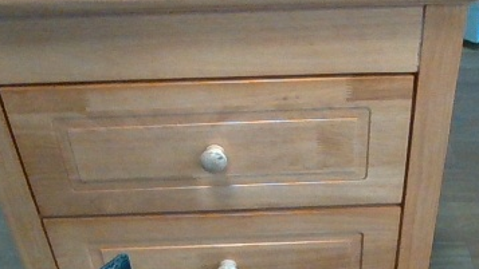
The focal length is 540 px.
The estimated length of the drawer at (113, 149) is thirty-seven centimetres.
